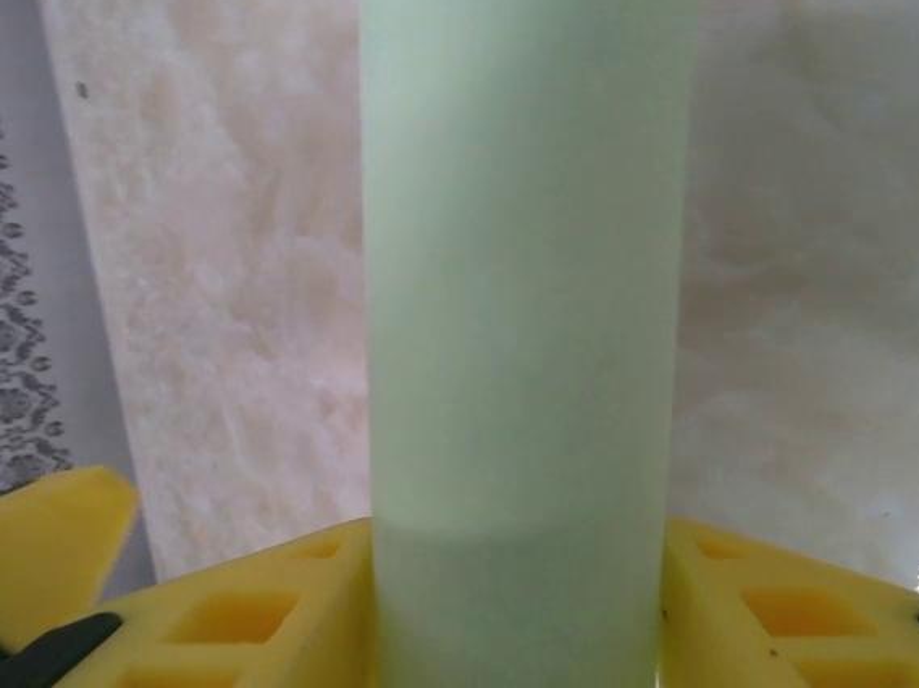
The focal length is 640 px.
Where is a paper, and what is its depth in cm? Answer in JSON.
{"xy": [525, 236], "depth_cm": 6.6}
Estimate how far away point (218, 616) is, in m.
0.070
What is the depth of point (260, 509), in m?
0.357
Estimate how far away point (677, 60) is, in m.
0.070
